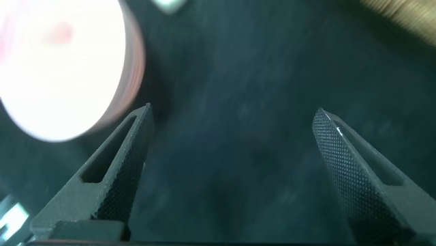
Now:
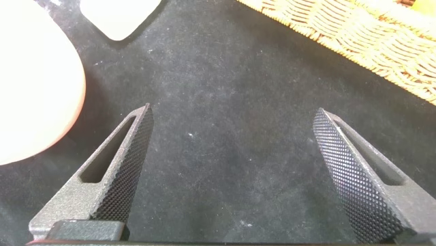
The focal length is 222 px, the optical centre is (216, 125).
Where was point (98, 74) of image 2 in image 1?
[155, 46]
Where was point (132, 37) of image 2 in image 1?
[186, 5]
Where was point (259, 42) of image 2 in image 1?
[325, 14]
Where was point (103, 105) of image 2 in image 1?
[161, 77]
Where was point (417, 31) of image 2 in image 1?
out of view
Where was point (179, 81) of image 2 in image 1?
[234, 56]
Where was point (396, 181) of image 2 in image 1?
on the gripper
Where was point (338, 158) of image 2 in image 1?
on the gripper
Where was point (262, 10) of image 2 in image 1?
out of view
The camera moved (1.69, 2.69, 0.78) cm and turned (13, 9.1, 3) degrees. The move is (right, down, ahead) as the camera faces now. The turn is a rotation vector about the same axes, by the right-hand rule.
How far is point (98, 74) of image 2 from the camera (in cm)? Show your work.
Match in image 1: (155, 46)
Lens distortion: small
Without the rotation = (155, 46) rotated by (-13, -9.1, -3) degrees = (116, 101)
Disparity in y = 101 − 74 = 27 px
Pixels from centre = 101 − 125 = -24 px
Depth = (focal length × move down − pixels from centre × move ahead) ÷ disparity = (222 × 2.69 − (-24) × 0.78) ÷ 27 = (597.18 − (-18.72)) ÷ 27 = 615.9 ÷ 27 = 22.8 cm
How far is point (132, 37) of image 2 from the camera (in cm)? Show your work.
Match in image 1: (186, 5)
Lens distortion: small
Without the rotation = (186, 5) rotated by (-13, -9.1, -3) degrees = (149, 63)
Disparity in y = 63 − 37 = 26 px
Pixels from centre = 63 − 125 = -62 px
Depth = (focal length × move down − pixels from centre × move ahead) ÷ disparity = (222 × 2.69 − (-62) × 0.78) ÷ 26 = (597.18 − (-48.36)) ÷ 26 = 645.54 ÷ 26 = 24.8 cm
